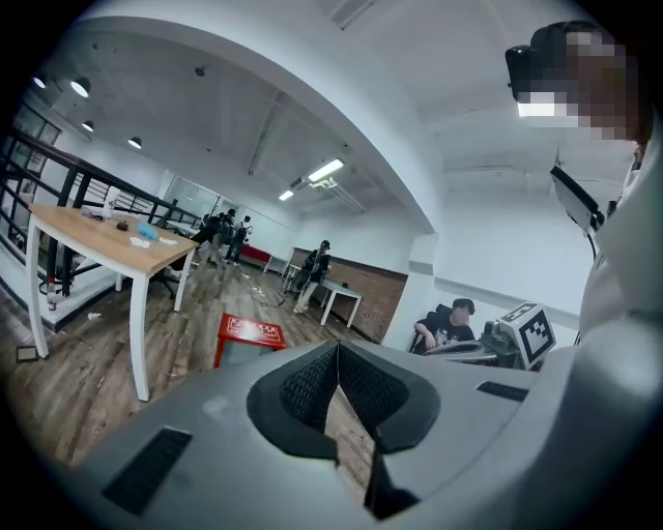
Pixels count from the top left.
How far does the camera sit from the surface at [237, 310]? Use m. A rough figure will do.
2.0 meters, roughly.

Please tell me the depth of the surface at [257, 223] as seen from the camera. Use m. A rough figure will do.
The surface at [257, 223] sits about 5.7 meters away.

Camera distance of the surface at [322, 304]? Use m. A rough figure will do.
Its depth is about 4.1 meters.

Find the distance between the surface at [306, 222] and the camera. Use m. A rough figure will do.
Roughly 6.5 meters.

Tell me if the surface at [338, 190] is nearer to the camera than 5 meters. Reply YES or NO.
YES.

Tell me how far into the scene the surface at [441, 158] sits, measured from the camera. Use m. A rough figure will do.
I'd estimate 2.0 meters.

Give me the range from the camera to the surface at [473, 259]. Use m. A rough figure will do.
Estimated at 1.8 meters.

